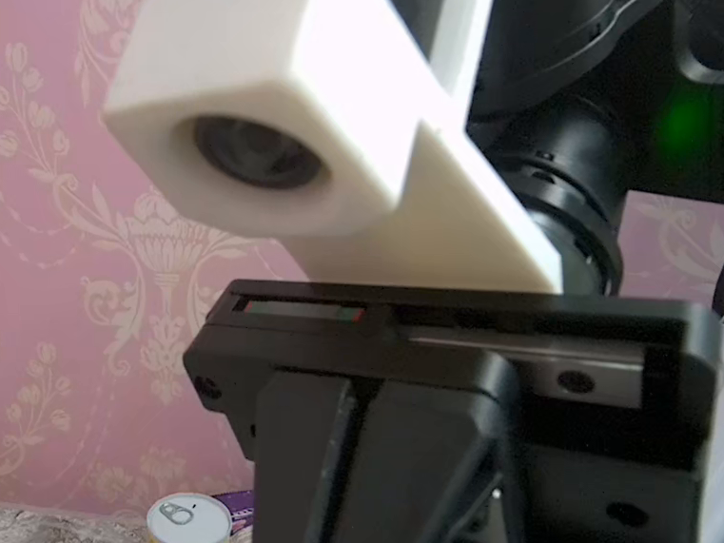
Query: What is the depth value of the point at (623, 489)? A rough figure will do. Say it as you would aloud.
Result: Thirteen centimetres.
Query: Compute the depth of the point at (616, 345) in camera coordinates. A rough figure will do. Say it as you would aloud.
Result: Thirteen centimetres.
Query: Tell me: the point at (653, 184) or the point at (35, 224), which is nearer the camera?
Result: The point at (653, 184).
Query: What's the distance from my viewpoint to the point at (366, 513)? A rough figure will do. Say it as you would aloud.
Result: Eleven centimetres.
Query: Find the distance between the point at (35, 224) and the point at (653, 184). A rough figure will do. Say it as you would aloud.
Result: Fifty-five centimetres.
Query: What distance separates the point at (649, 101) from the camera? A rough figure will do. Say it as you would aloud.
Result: Twenty-two centimetres.
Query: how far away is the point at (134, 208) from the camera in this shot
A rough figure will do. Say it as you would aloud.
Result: Sixty centimetres.
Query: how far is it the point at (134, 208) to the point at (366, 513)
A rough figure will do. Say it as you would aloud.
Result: Fifty-five centimetres.
